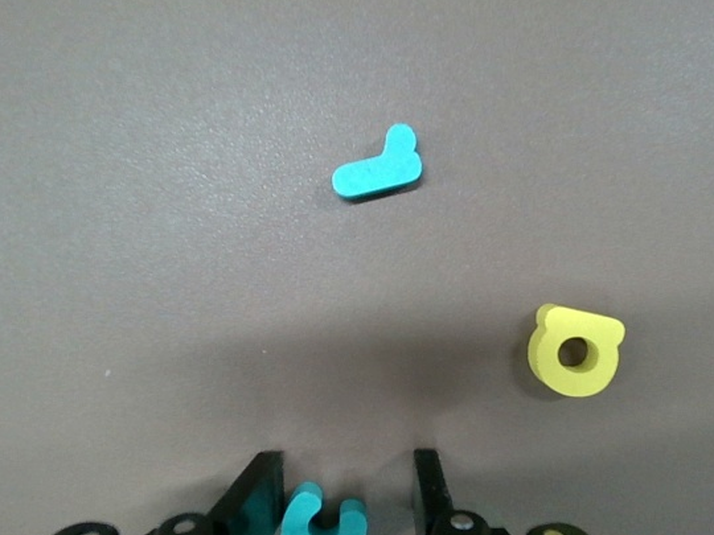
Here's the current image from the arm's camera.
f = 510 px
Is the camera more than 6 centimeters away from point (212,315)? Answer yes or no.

Yes.

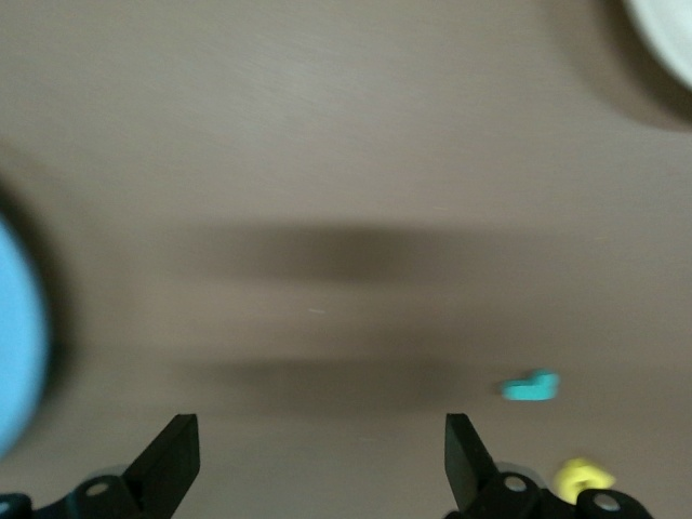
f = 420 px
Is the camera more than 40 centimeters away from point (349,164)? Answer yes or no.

No.

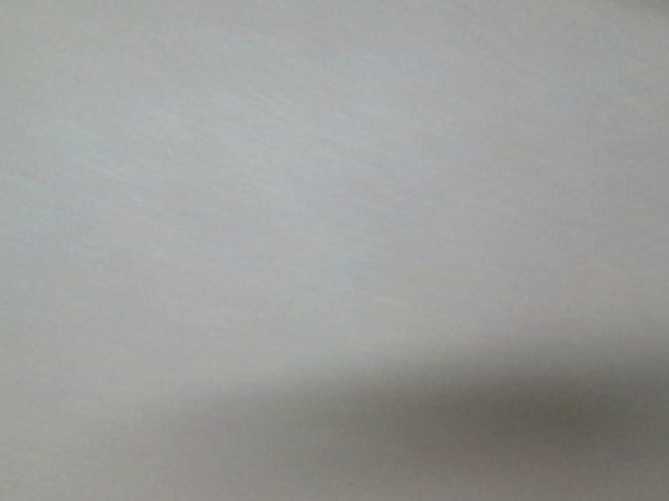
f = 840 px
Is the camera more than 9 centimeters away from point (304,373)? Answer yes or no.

Yes.

